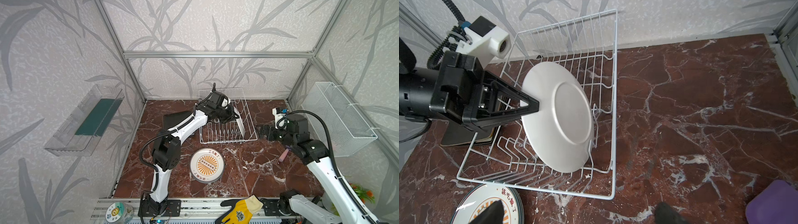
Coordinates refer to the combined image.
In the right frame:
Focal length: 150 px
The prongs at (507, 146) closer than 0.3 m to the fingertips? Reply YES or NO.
NO.
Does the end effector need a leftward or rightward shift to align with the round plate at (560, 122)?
Left.
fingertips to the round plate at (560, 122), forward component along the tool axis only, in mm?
177 mm.
